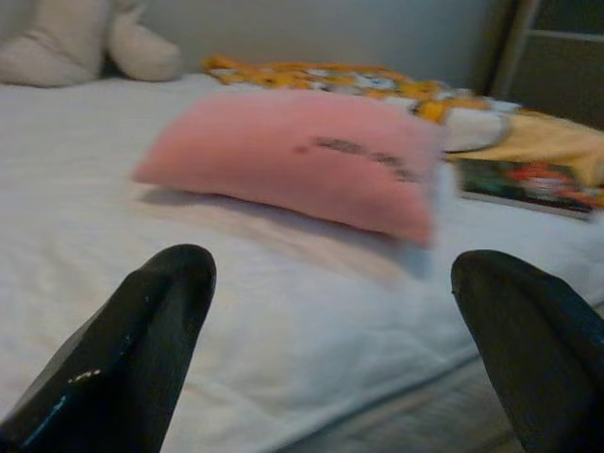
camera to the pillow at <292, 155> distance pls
Around 432 millimetres.

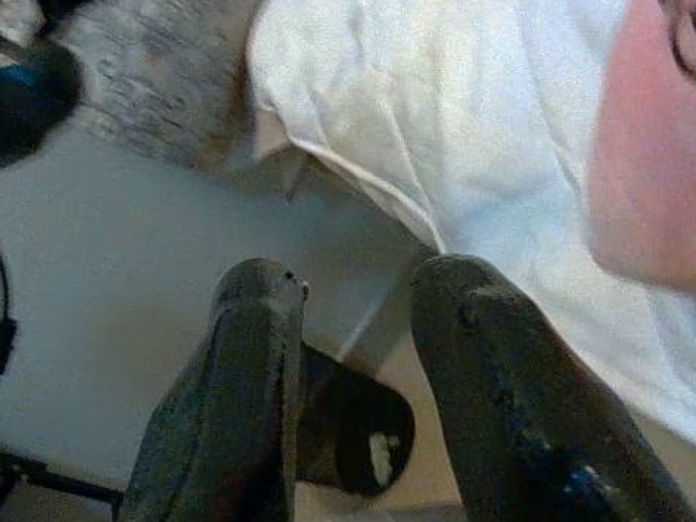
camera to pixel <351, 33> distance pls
Around 434 millimetres.

